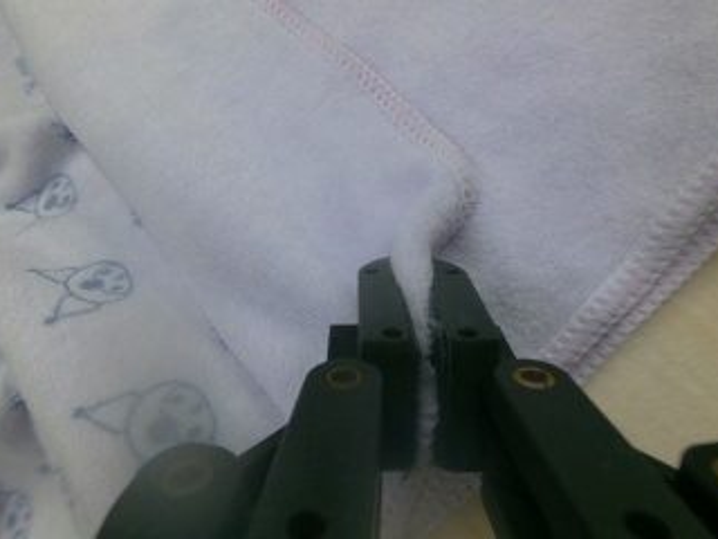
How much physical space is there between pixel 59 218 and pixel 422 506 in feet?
0.48

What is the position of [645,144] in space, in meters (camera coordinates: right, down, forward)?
(0.062, -0.027, 0.105)

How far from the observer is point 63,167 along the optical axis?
0.18 meters

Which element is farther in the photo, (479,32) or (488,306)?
(479,32)

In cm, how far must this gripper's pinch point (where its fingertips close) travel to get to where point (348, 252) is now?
1.9

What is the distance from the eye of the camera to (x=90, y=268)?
0.14 m

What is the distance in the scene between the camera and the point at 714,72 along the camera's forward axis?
0.10 m

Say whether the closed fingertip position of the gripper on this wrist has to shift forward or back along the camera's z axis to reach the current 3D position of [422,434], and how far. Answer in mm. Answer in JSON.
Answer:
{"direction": "back", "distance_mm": 29}

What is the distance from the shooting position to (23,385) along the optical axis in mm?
116

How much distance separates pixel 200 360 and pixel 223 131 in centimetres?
7.3

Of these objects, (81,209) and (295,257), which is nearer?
(295,257)

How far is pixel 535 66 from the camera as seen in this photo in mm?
122

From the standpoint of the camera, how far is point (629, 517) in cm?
4.6

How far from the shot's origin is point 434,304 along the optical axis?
0.09 meters

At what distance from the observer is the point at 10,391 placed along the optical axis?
5.03 inches

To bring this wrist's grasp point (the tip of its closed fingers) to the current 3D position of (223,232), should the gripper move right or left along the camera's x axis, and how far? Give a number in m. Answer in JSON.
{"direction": "left", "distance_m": 0.047}

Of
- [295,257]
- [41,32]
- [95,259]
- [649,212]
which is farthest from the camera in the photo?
[41,32]

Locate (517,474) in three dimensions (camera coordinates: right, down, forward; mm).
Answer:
(21, 28, 66)

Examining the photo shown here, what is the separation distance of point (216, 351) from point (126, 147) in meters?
0.08

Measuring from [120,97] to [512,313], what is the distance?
152 millimetres

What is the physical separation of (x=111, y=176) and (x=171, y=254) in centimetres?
4.3

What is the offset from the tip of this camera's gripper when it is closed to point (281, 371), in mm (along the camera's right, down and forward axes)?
(-28, 17, 1)

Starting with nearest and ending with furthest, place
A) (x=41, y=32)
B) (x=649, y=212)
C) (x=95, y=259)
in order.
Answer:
(x=649, y=212) → (x=95, y=259) → (x=41, y=32)

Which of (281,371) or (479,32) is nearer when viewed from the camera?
(281,371)

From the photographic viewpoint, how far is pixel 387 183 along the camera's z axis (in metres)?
0.13

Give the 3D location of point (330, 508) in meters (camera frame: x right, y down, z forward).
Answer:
(-0.003, 0.024, 0.049)
